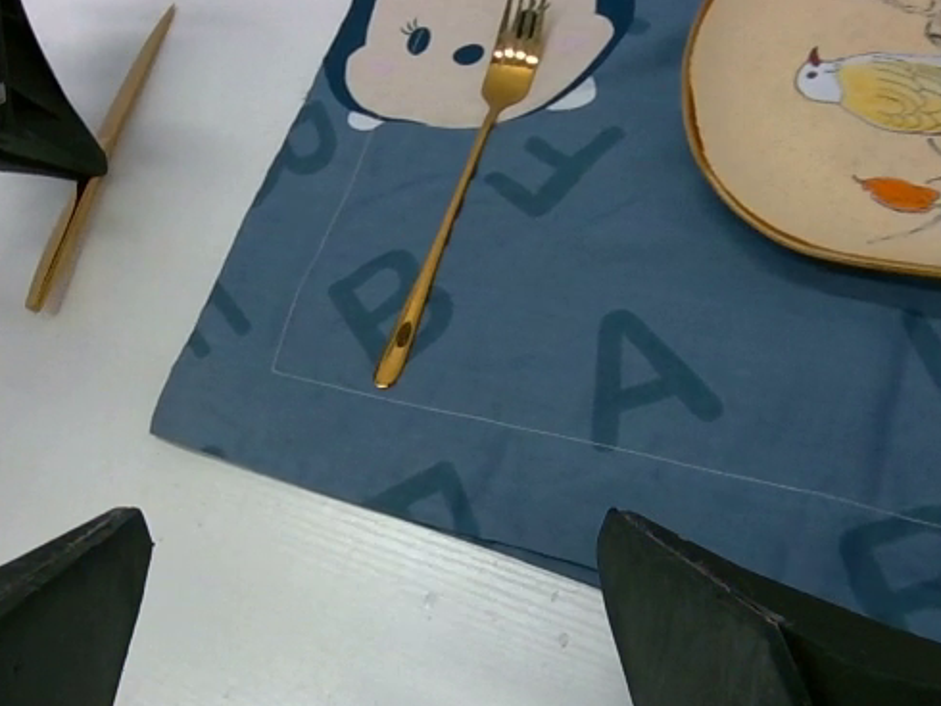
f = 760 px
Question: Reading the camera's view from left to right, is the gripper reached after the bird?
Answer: no

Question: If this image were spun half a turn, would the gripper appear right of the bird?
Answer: yes

